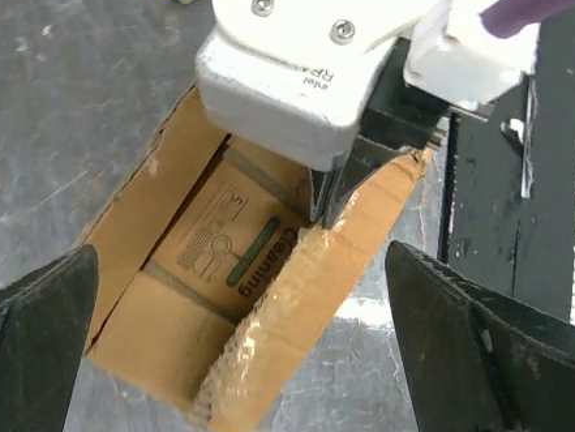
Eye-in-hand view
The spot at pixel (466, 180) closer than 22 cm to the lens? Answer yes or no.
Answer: No.
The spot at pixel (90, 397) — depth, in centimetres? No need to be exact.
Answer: 42 cm.
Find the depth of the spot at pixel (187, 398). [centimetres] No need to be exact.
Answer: 30 cm.
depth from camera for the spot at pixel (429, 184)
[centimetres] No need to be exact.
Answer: 46 cm.
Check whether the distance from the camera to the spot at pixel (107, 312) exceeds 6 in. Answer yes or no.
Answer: Yes.
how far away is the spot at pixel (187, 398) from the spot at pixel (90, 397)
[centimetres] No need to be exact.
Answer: 17 cm.
